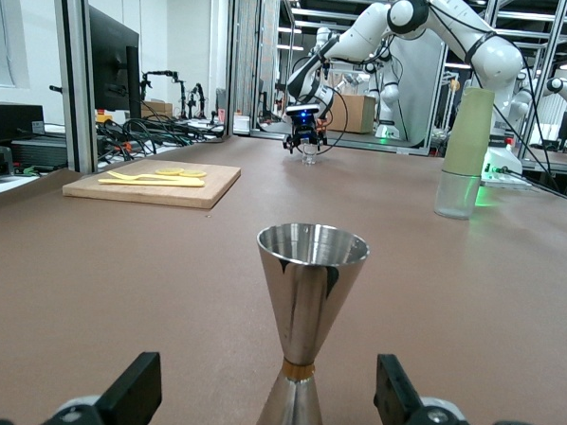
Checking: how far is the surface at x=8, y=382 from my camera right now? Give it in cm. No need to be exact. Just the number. 22
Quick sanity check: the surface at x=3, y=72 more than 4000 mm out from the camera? no
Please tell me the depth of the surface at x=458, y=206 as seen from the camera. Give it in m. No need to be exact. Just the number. 0.67
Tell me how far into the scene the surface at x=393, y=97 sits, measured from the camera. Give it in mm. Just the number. 2980
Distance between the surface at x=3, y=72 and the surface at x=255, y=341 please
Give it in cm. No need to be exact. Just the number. 344
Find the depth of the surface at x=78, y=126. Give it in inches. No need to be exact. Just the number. 27
